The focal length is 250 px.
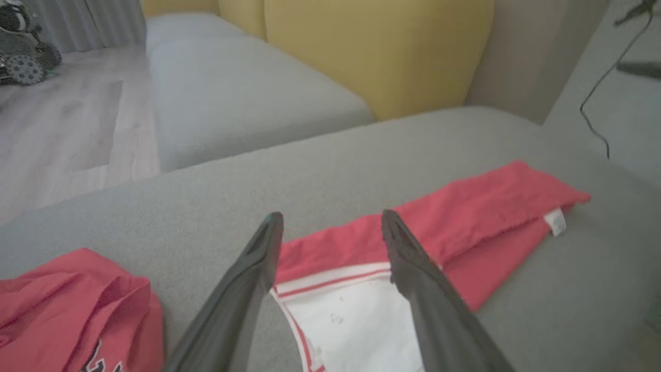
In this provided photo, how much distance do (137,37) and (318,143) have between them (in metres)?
3.401

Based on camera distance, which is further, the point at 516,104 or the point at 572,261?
the point at 516,104

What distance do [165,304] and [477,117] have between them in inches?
27.44

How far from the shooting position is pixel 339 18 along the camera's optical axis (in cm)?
81.3

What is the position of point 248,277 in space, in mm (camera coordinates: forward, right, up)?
(76, -25, -24)

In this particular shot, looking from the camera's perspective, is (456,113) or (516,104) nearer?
(456,113)

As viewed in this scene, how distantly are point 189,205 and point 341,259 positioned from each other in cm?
22.1

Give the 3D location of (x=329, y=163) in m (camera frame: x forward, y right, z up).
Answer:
(0.413, -0.002, 0.056)

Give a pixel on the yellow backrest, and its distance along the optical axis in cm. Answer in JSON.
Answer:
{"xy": [377, 51], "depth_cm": 71.1}

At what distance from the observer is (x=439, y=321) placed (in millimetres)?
62

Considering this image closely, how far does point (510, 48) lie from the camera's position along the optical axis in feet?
2.256

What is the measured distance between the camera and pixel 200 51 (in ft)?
3.263

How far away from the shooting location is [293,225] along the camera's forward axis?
31.0cm

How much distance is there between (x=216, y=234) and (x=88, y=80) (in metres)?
2.385

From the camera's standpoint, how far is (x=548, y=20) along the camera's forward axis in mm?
597

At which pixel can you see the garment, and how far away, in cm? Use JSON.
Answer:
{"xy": [465, 217], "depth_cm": 30.5}

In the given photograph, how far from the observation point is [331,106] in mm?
685

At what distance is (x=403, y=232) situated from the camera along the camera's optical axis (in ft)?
0.298

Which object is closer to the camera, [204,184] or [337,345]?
[337,345]
